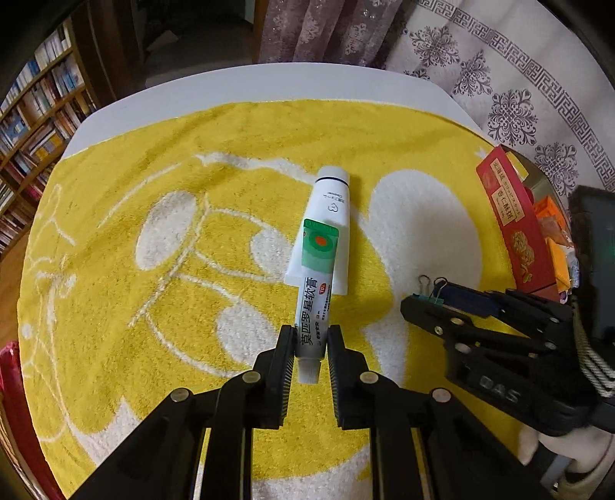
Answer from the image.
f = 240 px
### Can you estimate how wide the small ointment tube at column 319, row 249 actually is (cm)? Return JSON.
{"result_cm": 1.7}

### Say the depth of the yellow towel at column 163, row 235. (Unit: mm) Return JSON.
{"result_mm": 164}

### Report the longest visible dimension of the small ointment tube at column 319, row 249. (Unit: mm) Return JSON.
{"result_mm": 95}

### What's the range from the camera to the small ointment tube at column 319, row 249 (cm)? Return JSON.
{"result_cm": 13.7}

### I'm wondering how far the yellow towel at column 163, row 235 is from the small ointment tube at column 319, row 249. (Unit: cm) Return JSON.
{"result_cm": 12.9}

